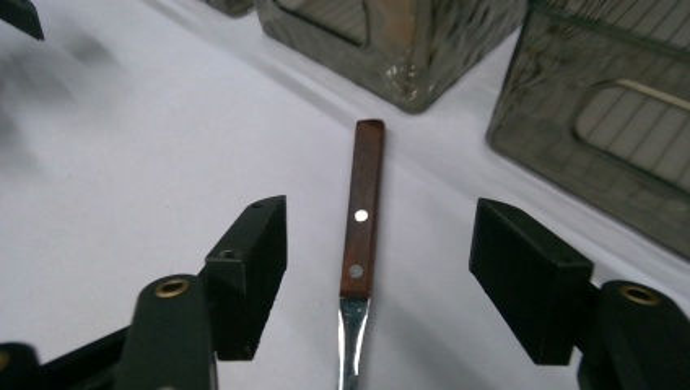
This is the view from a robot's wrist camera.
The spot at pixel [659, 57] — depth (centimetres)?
Depth: 10.5 centimetres.
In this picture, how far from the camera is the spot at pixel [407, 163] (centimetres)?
The depth is 18.6 centimetres.
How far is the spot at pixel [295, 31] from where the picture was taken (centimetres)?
That's 23.1 centimetres.
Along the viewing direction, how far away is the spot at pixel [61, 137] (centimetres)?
Approximately 23.5 centimetres.
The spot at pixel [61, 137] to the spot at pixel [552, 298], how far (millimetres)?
Around 290 millimetres.
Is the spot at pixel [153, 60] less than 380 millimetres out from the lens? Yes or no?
Yes.
